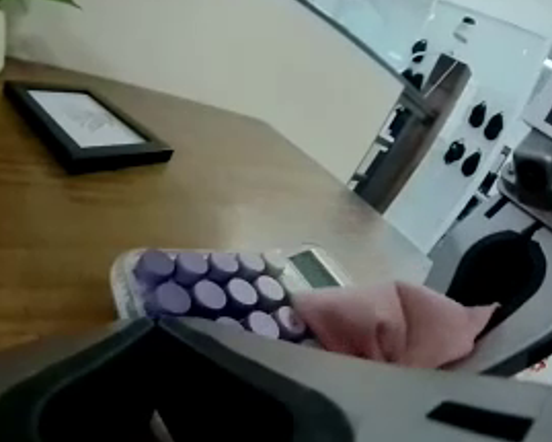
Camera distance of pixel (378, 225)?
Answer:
Looks like 50.0 cm.
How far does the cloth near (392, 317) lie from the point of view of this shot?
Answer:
17.9 cm.
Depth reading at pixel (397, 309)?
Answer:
The camera is 18.2 cm from pixel (397, 309).
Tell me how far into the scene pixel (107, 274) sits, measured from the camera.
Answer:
Its depth is about 14.8 cm.
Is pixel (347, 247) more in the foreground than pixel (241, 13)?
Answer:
yes
